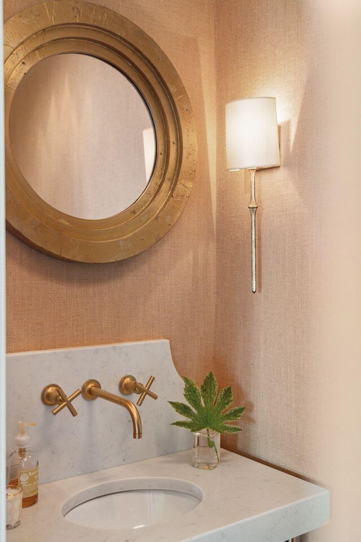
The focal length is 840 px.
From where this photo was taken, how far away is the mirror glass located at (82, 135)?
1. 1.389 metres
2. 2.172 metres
2. 2.172 metres
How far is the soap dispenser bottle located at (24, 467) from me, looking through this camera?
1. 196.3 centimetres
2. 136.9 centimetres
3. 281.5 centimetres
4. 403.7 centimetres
1. 196.3 centimetres
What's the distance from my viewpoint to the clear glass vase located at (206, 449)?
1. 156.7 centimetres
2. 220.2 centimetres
2. 220.2 centimetres
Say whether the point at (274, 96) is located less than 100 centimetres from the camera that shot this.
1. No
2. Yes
1. No
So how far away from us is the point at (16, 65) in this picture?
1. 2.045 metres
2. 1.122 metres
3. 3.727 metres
1. 2.045 metres
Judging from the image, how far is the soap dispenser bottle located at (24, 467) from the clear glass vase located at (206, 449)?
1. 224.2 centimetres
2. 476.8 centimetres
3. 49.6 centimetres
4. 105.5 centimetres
3. 49.6 centimetres
